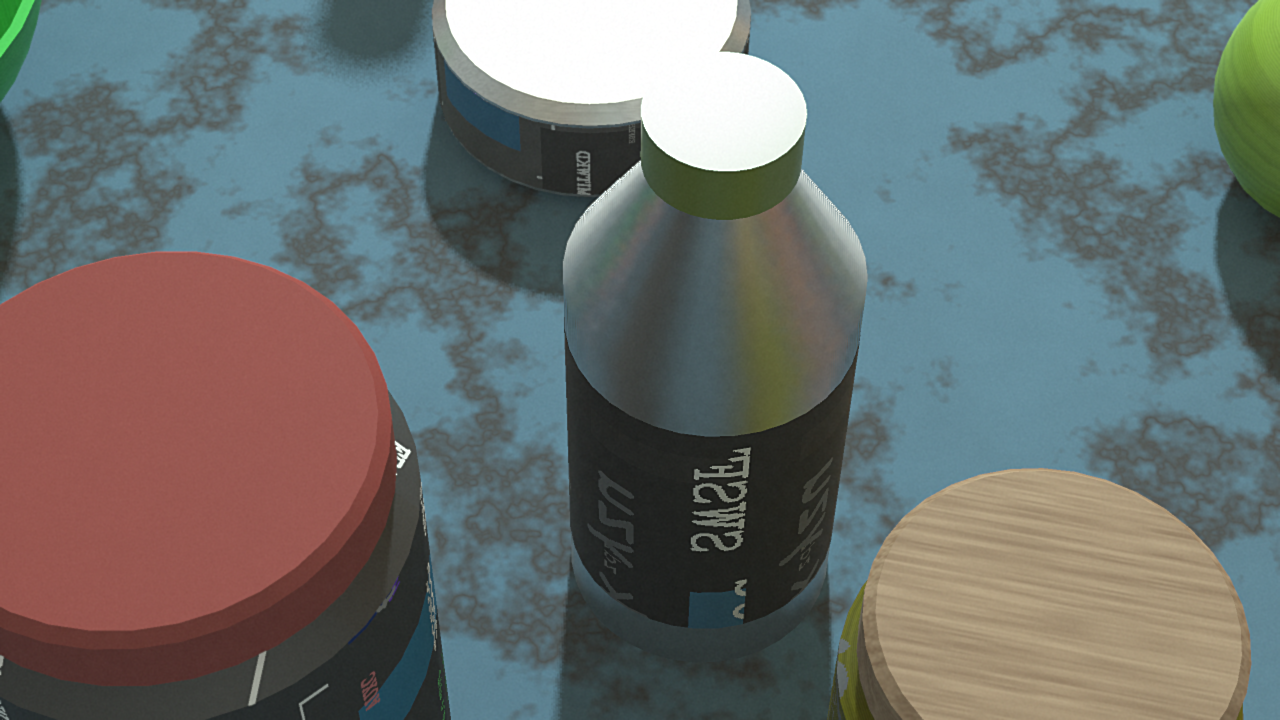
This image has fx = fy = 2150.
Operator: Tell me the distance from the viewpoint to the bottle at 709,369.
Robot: About 15.9in.
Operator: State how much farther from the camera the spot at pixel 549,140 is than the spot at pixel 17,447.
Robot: It's 8.5in deeper.
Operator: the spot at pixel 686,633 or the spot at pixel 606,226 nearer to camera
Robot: That would be the spot at pixel 606,226.
